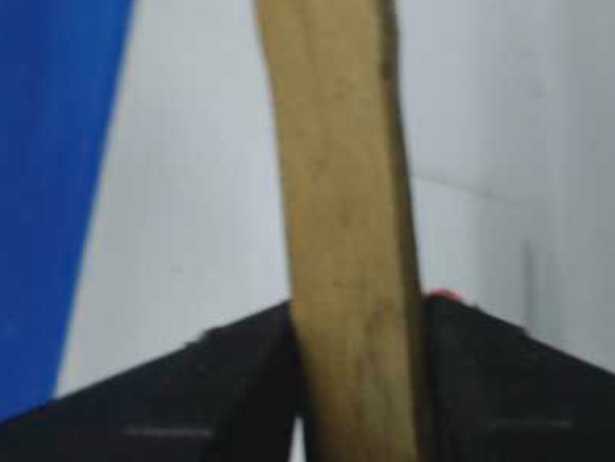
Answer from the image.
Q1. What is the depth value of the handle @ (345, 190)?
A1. ~13.2 centimeters

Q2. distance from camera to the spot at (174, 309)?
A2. ~30.7 centimeters

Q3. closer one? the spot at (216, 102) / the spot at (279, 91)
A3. the spot at (279, 91)

